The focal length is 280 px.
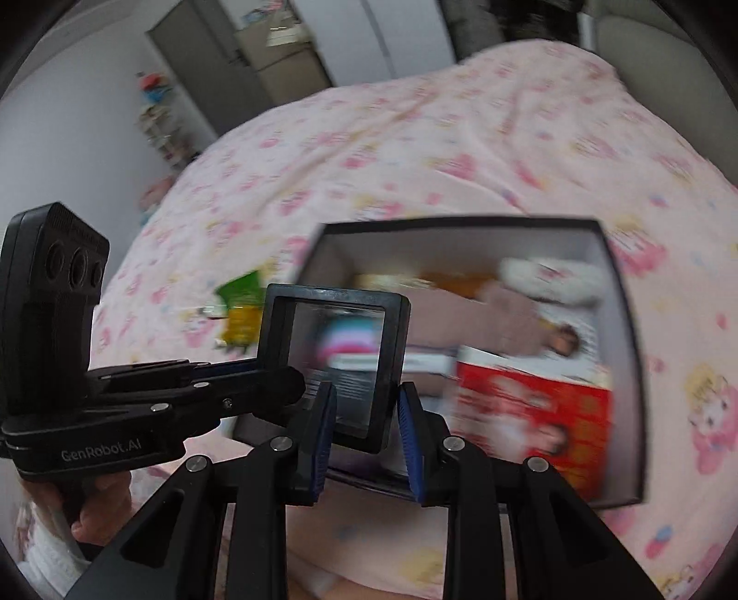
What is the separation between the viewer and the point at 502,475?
0.212ft

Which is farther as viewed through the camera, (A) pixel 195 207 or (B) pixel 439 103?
(A) pixel 195 207

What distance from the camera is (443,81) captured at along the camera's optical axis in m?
0.664

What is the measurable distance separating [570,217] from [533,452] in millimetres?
206

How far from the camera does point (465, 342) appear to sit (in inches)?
9.00

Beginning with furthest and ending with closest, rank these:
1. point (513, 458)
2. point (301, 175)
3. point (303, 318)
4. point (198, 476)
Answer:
point (301, 175)
point (513, 458)
point (303, 318)
point (198, 476)

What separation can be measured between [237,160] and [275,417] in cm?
98.9

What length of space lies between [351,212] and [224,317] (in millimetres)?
276

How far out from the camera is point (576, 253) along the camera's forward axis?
222 mm

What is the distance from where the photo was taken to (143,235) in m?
0.842

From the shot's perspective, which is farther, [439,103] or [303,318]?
[439,103]

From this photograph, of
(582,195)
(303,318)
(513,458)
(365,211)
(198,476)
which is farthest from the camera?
(365,211)

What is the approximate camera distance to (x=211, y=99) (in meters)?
1.827

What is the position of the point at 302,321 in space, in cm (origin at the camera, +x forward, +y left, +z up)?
(14.3, 3.2, -0.3)

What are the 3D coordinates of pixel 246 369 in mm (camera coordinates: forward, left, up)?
(135, 61, -28)

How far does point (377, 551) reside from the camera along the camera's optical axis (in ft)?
0.616

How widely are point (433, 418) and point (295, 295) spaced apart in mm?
86

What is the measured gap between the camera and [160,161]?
5.713 ft

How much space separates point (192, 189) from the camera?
0.851 meters

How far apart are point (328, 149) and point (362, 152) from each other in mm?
106

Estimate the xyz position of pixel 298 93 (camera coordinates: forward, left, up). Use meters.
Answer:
(1.516, 0.476, 1.564)

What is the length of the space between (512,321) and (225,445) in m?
0.338

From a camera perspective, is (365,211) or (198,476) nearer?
(198,476)
